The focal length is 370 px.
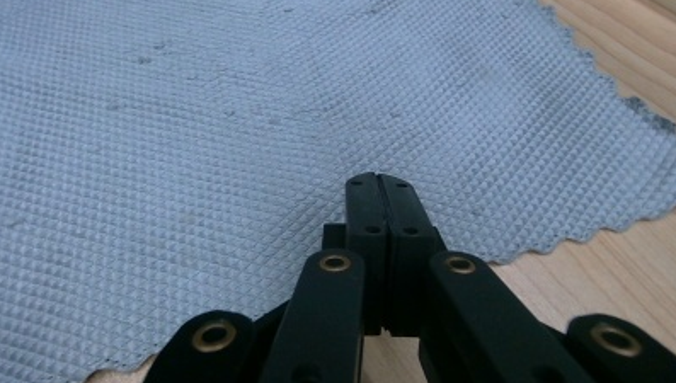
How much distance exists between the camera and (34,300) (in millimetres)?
89

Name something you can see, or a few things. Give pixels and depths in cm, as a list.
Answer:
- cloth (240,116): 13.6 cm

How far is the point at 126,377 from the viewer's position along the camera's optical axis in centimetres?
8.2

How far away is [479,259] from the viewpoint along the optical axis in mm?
71

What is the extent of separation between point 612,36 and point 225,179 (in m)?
0.17

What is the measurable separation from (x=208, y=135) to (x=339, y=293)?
0.09 metres

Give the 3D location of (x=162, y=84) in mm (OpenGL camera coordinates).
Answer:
(-67, 41, -143)

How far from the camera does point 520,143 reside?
5.06 inches

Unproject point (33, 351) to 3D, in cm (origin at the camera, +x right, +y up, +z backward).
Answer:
(-7.8, -4.1, -9.6)

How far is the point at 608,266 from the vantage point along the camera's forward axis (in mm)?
107

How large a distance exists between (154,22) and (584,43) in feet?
0.60

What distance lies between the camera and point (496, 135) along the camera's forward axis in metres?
0.13

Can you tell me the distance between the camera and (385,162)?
4.92 inches

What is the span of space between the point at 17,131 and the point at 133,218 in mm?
72

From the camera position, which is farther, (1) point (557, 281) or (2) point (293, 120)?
(2) point (293, 120)

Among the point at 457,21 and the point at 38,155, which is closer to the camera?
the point at 38,155

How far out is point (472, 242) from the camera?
110 mm

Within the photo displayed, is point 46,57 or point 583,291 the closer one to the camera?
point 583,291
